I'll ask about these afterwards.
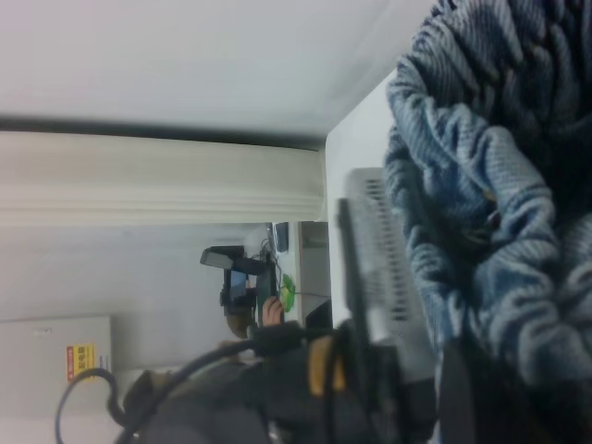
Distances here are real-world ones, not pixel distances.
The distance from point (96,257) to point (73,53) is 2.74 metres.
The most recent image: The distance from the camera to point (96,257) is 3.31 metres.
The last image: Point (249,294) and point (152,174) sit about 1.66 metres from each other.
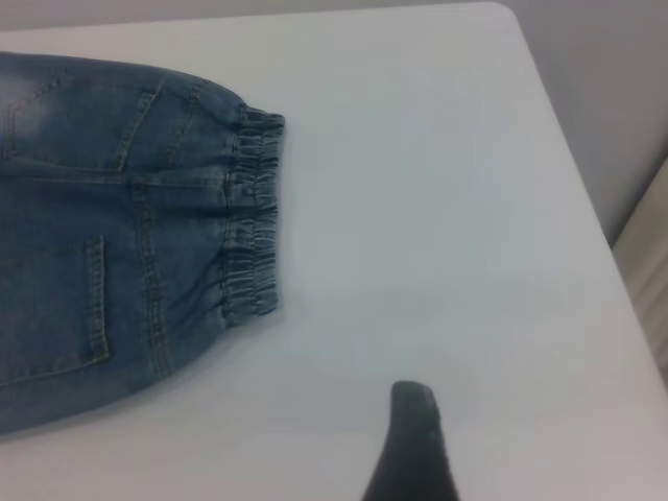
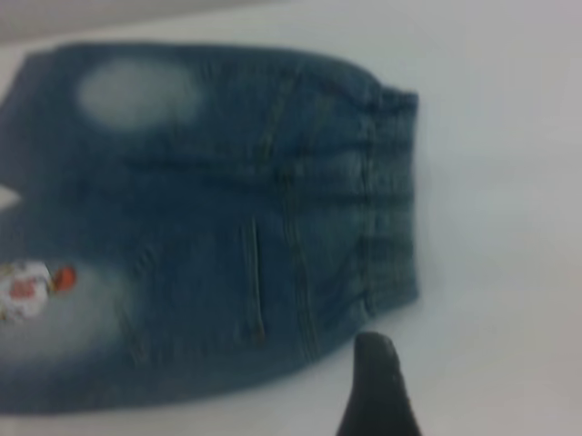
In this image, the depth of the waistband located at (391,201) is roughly 0.48 metres.
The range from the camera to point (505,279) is 0.43 metres.
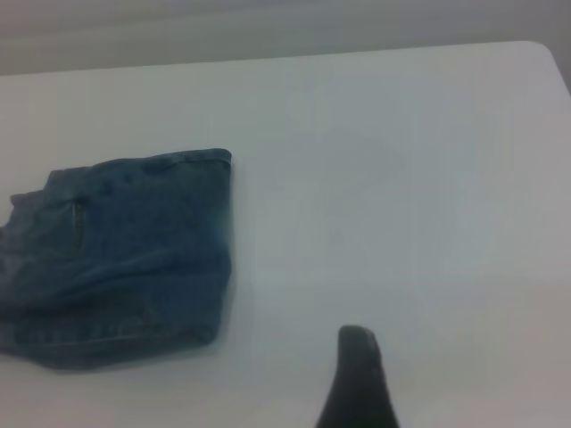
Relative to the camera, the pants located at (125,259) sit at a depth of 0.52 metres.
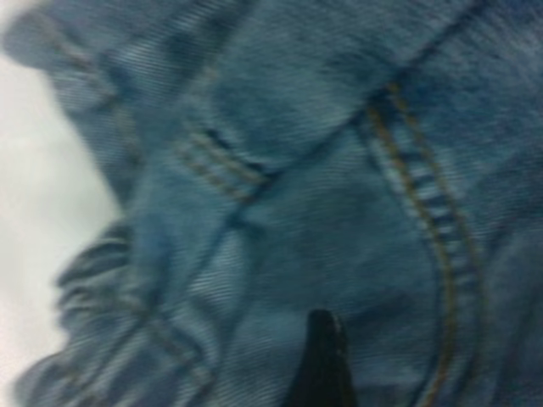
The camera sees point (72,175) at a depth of 0.18 metres.
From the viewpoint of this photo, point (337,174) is 0.14 metres away.
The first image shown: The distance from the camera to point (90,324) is 3.26 metres.
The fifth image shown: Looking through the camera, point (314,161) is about 0.14 metres away.
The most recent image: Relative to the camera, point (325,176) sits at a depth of 0.14 metres.
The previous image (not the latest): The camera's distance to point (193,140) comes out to 0.63 metres.
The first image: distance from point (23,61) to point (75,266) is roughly 2.72 metres
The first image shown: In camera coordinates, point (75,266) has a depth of 3.28 metres.
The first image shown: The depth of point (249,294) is 2.62 metres.
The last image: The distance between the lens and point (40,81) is 0.16 metres.
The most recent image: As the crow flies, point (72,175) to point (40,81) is 0.03 metres.
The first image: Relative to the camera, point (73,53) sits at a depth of 0.73 metres.
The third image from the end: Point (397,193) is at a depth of 0.48 metres.
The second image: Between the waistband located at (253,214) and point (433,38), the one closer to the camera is the waistband located at (253,214).
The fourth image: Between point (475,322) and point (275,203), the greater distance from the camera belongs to point (275,203).
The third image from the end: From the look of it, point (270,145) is 0.53 metres from the camera.
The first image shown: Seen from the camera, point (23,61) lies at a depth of 0.76 metres.
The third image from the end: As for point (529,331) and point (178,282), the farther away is point (178,282).
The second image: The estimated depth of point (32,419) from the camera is 0.43 metres.
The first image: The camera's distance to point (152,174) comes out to 1.01 metres.
